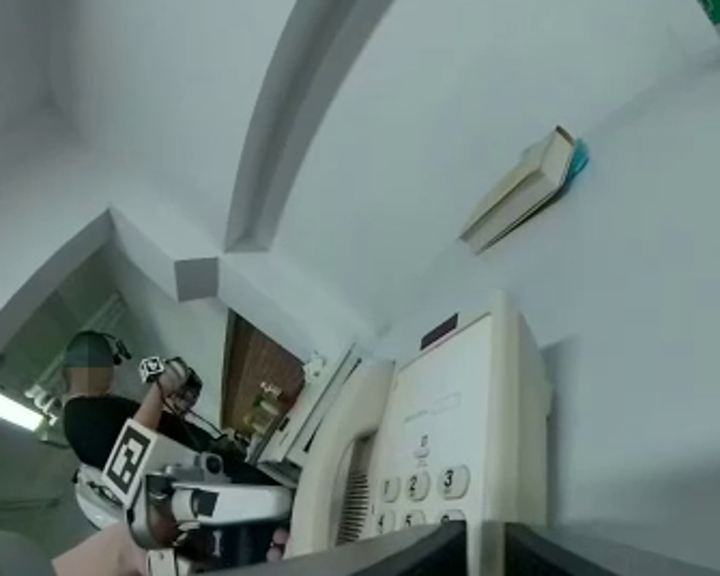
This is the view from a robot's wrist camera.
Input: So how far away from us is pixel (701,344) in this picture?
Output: 9.2 cm
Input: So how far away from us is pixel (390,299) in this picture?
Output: 149.4 cm
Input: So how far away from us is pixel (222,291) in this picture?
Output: 196.0 cm
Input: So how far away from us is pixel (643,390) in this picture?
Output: 10.7 cm
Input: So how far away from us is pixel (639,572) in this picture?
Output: 3.6 cm
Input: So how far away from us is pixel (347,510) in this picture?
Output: 18.1 cm
